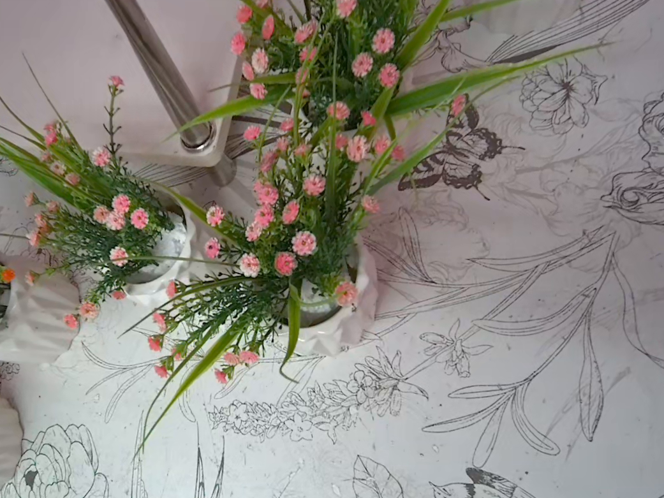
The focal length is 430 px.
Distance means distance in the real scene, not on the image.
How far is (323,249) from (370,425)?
163 millimetres

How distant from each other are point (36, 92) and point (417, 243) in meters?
0.389

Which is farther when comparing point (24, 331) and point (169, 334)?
point (24, 331)

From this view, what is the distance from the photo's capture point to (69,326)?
0.362 m

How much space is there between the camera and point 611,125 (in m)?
0.379

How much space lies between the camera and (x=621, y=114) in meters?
0.381

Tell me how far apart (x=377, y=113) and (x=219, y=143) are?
14.0 cm

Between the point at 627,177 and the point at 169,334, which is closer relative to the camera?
the point at 169,334

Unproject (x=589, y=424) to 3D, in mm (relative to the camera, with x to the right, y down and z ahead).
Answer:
(162, 109, 316)

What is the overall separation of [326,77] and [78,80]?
279 mm

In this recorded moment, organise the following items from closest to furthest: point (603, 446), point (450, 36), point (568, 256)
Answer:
point (603, 446) → point (568, 256) → point (450, 36)

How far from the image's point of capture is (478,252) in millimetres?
359

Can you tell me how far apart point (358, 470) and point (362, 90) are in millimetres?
241

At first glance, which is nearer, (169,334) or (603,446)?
(169,334)

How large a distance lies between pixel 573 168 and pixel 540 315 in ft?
0.353

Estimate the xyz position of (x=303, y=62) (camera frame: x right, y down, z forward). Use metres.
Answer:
(-0.019, -0.095, 0.251)

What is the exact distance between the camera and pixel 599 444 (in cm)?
31.2

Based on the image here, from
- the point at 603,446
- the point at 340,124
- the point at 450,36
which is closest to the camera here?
the point at 340,124

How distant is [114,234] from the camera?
0.845 feet

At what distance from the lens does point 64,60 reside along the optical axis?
1.318ft

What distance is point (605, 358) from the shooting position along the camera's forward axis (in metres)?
0.328

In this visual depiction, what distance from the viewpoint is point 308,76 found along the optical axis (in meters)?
0.253

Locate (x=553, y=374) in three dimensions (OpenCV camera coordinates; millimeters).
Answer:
(145, 82, 327)
